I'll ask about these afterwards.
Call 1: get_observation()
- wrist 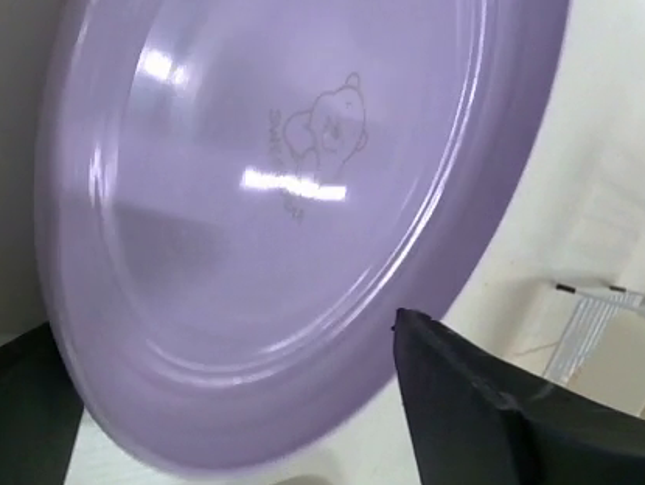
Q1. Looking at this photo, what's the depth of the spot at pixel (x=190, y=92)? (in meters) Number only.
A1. 0.132

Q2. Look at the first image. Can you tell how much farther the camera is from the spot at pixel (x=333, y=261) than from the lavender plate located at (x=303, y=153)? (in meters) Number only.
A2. 0.035

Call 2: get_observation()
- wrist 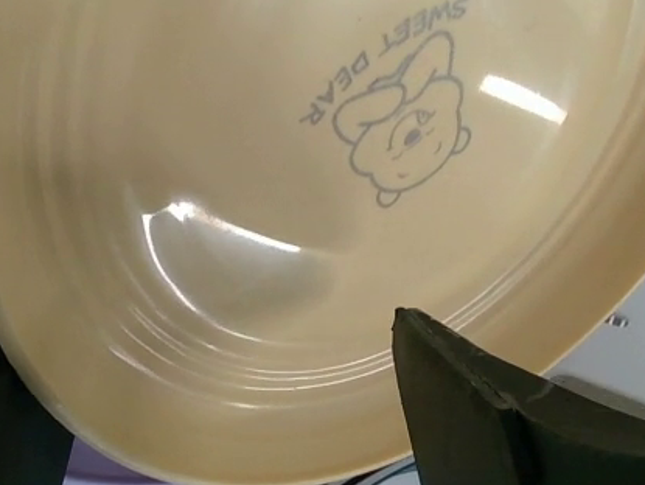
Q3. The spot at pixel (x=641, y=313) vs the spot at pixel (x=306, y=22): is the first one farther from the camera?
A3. yes

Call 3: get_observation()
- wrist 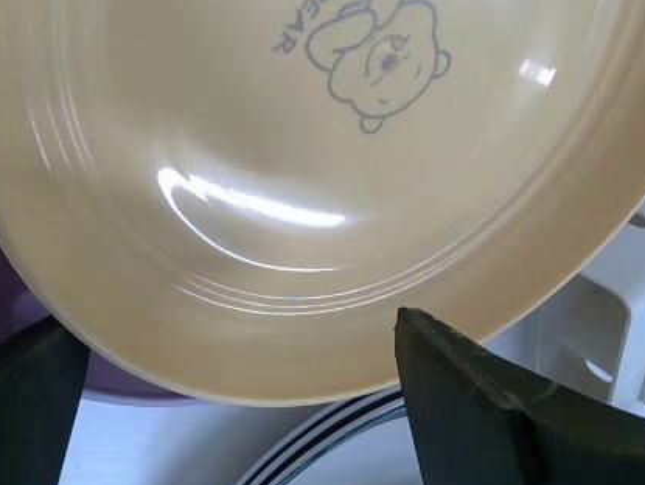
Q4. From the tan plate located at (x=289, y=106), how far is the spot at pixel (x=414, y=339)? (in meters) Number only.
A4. 0.063

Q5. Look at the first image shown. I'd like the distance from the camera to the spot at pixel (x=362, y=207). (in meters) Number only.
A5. 0.210

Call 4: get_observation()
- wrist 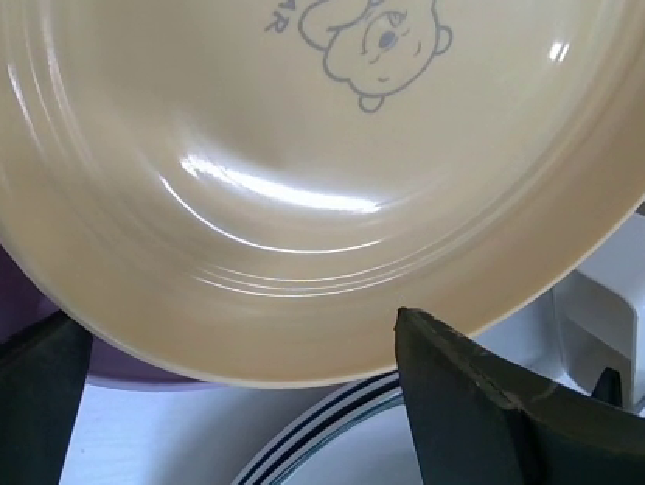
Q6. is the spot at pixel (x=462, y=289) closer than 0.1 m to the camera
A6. no

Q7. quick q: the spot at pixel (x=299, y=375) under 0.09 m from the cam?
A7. no

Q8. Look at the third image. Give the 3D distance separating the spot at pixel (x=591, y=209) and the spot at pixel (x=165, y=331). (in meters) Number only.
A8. 0.141

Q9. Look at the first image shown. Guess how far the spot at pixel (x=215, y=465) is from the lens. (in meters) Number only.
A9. 0.159

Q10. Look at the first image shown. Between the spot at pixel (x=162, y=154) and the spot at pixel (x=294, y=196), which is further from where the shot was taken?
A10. spot at pixel (x=294, y=196)

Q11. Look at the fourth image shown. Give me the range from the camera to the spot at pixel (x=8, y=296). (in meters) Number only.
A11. 0.135

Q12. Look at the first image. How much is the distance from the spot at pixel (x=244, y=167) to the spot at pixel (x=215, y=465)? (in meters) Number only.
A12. 0.079

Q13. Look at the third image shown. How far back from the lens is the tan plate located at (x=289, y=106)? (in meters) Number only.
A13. 0.149

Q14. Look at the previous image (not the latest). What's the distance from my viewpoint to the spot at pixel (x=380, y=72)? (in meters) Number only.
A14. 0.158

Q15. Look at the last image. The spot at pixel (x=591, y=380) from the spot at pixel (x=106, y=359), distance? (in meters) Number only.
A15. 0.280

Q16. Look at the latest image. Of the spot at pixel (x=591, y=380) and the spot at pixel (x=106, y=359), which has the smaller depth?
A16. spot at pixel (x=106, y=359)

